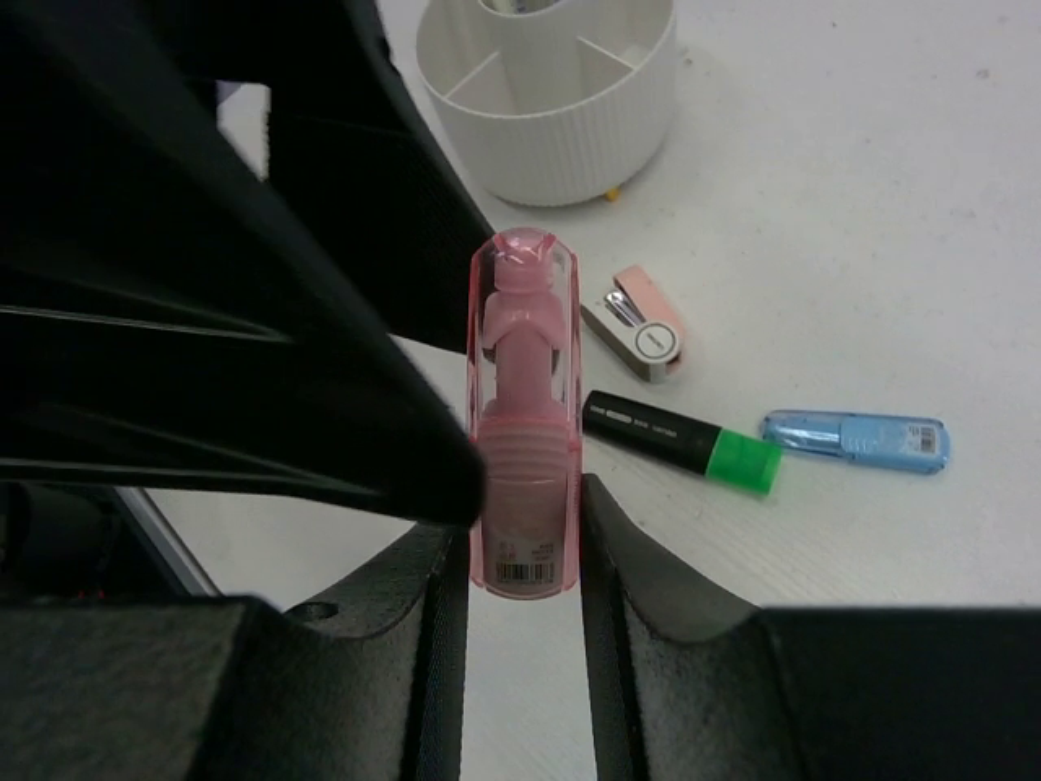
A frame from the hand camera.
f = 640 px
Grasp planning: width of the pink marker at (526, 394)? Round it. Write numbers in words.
Two centimetres.
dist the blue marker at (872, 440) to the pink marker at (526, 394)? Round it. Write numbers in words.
Twenty-five centimetres.
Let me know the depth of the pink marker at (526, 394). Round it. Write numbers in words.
Twelve centimetres.
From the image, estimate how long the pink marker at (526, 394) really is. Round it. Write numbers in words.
Seven centimetres.
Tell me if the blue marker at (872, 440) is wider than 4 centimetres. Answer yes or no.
No.
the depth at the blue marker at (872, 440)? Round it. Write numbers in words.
Thirty-one centimetres.
